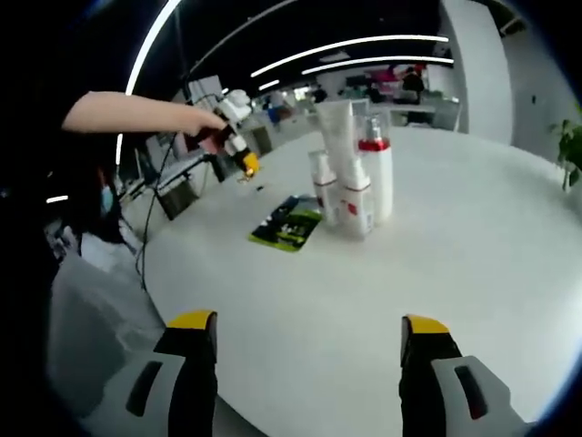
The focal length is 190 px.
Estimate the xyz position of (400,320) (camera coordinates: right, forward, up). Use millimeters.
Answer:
(99, 158, -93)

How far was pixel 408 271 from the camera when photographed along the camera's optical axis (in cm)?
20.1

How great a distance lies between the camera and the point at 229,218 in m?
0.423

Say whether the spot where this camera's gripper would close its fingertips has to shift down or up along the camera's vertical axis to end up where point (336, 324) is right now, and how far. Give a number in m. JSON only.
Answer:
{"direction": "down", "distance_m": 0.044}

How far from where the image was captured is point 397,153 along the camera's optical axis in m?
0.508

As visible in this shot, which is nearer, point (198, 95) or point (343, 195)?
point (343, 195)

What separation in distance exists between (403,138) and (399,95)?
3.197 meters

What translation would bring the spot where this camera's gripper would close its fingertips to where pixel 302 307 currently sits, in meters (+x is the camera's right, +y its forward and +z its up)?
(-0.010, 0.076, -0.034)

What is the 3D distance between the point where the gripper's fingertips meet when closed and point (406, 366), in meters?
0.077

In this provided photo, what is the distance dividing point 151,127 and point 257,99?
4375 millimetres

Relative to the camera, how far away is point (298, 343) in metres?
0.169

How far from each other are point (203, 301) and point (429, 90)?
13.610ft

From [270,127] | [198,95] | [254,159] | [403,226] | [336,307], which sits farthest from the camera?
[198,95]

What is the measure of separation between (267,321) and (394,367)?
0.469ft

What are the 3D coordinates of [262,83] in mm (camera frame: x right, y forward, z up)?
(-937, 3578, 3436)

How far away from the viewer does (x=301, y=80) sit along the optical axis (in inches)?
133.06

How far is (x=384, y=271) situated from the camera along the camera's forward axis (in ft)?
0.696

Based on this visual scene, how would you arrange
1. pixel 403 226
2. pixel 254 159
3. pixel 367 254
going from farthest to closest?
1. pixel 254 159
2. pixel 403 226
3. pixel 367 254

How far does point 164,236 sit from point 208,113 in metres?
0.372

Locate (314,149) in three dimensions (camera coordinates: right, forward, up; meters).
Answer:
(0.050, 0.720, 0.308)

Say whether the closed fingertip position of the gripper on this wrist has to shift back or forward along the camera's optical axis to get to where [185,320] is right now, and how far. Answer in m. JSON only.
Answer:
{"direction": "back", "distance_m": 0.043}

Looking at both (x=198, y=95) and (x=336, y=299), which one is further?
(x=198, y=95)

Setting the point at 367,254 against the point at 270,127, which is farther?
the point at 270,127

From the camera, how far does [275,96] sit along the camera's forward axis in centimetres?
295.5

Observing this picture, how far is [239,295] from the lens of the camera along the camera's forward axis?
23.9 centimetres

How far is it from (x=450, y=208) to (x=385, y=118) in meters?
2.212

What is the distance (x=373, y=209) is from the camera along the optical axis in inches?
9.85
